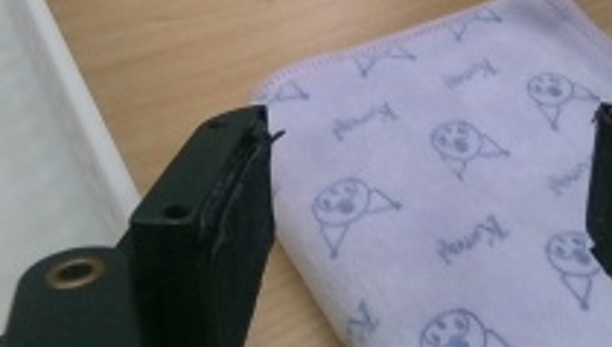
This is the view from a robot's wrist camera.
Point (164, 36) appears at a camera distance of 0.312 m.
Depth-wise, of point (115, 48) and point (126, 208), the nearer is point (126, 208).
Point (377, 153) lies at roughly 0.228 m from the camera.
Of point (572, 167) and point (252, 132), nearest the camera position is point (252, 132).
